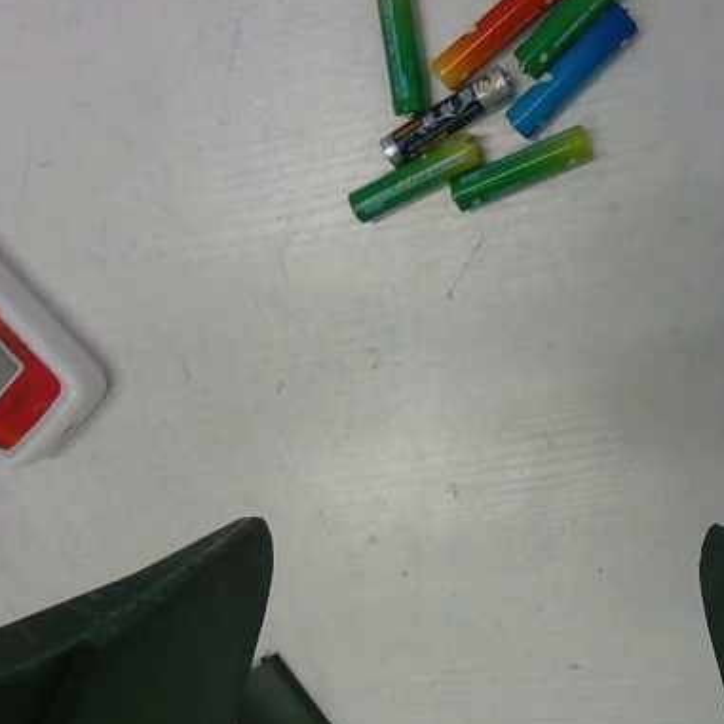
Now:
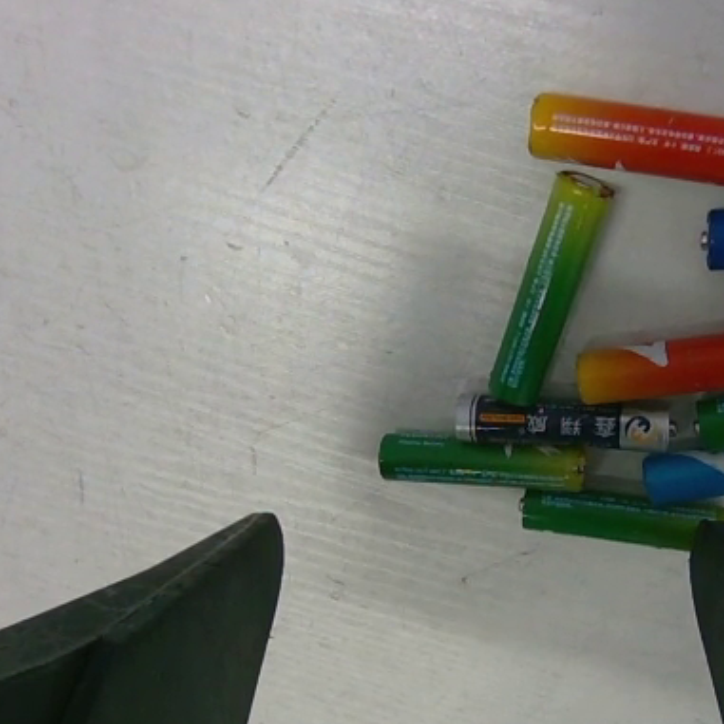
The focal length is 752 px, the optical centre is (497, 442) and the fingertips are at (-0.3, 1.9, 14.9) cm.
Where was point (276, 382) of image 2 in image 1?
[277, 202]
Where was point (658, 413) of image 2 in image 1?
[494, 70]
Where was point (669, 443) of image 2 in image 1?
[509, 86]
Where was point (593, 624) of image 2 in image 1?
[551, 281]
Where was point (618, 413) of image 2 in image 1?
[470, 82]
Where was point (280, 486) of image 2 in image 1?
[305, 283]
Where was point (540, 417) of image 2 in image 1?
[428, 113]
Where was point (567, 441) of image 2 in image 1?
[451, 121]
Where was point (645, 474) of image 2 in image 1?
[510, 121]
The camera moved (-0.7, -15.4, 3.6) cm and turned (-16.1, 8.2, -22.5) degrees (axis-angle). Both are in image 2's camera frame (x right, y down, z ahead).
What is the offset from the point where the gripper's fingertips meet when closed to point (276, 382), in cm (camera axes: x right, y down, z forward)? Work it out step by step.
Same point in image 1: (277, 202)
Lens distortion: small
Corrected for the turn = (277, 202) rotated by (16.1, -8.2, 22.5) degrees = (291, -186)
Parallax in y = -186 − 382 = -568 px
Pixels from centre = -186 − 442 = -628 px
Depth = (focal length × move down − pixels from centre × move ahead) / parallax = (752 × (-15.4) − (-628) × 3.6) / (-568) = (-11580.8 − (-2260.8)) / (-568) = -9320 / (-568) = 16.4 cm
Right of the camera = (x − centre x) × depth / focal length = (276 − 497) × 16.4 / 752 = -4.8 cm
Down from the camera = (y − centre y) × depth / focal length = (382 − 442) × 16.4 / 752 = -1.3 cm
Offset = (right, down, depth) − fingertips = (-4.8, -1.3, 16.4) − (-0.3, 1.9, 14.9) = (-4.5, -3.2, 1.5) cm
Between the fingers? no
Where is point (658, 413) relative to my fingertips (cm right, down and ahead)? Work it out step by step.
Same point in image 1: (494, 70)
Lens distortion: small
Corrected for the turn = (494, 70) rotated by (16.1, -8.2, 22.5) degrees = (596, -224)
Parallax in y = -224 − 413 = -637 px
Pixels from centre = -224 − 442 = -666 px
Depth = (focal length × move down − pixels from centre × move ahead) / parallax = (752 × (-15.4) − (-666) × 3.6) / (-637) = (-11580.8 − (-2397.6)) / (-637) = -9183.2 / (-637) = 14.4 cm
Right of the camera = (x − centre x) × depth / focal length = (658 − 497) × 14.4 / 752 = 3.1 cm
Down from the camera = (y − centre y) × depth / focal length = (413 − 442) × 14.4 / 752 = -0.6 cm
Offset = (right, down, depth) − fingertips = (3.1, -0.6, 14.4) − (-0.3, 1.9, 14.9) = (3.4, -2.5, -0.5) cm
Between the fingers? no
